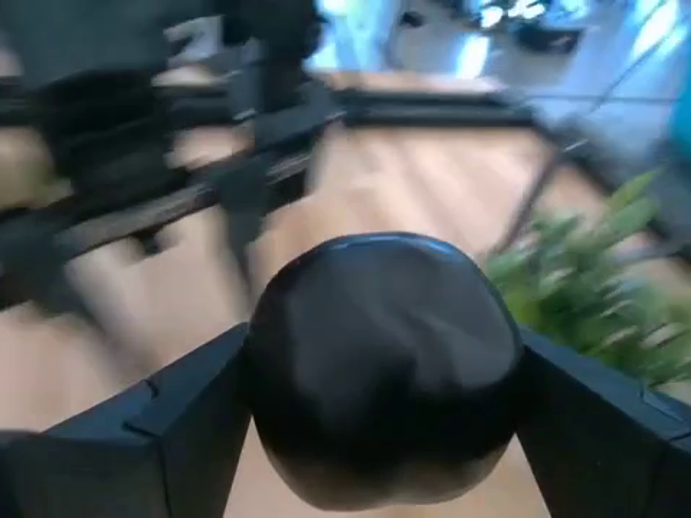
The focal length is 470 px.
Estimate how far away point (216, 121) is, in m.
0.53
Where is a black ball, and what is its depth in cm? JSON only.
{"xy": [383, 347], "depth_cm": 8.0}
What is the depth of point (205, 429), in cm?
7.0
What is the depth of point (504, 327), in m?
0.09
